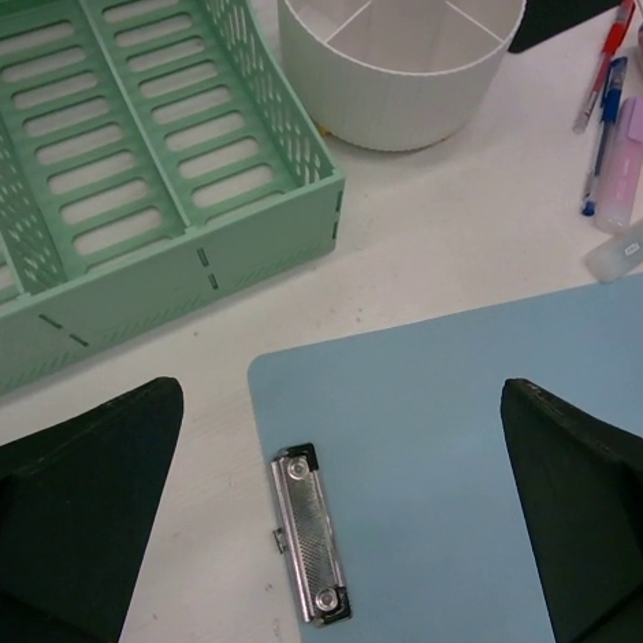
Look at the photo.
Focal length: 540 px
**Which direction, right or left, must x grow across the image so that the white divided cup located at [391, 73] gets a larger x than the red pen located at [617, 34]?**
Left.

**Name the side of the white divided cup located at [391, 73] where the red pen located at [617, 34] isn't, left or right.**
Left.

